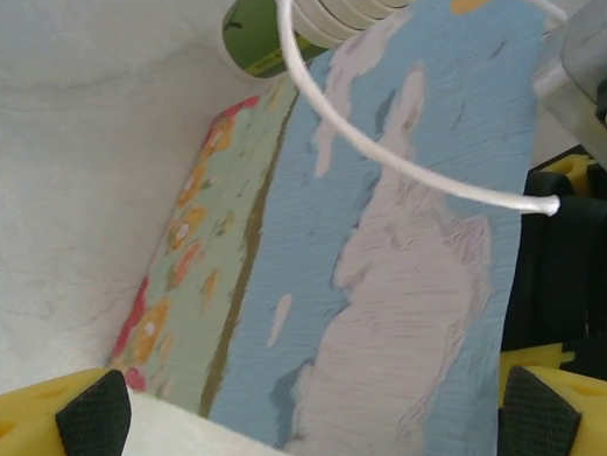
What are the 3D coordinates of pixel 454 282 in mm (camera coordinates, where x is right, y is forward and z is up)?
(39, 116, -14)

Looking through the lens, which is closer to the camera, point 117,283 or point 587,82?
point 587,82

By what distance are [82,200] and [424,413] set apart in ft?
0.876

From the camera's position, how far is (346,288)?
0.470ft

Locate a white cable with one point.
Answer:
(385, 155)

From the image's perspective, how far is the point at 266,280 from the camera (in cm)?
18.0

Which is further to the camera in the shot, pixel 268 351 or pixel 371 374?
pixel 268 351

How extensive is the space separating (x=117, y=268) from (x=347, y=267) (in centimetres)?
21.5

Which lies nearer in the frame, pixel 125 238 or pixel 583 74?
pixel 583 74

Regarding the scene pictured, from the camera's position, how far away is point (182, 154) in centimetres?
35.1

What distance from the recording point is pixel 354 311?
137mm

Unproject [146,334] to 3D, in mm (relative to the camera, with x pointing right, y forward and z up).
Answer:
(-91, 269, -62)

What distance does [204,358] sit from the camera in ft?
0.648

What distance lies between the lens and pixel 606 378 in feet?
0.336

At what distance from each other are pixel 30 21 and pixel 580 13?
319mm

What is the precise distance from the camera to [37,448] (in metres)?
0.066

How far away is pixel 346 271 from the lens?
0.146 metres
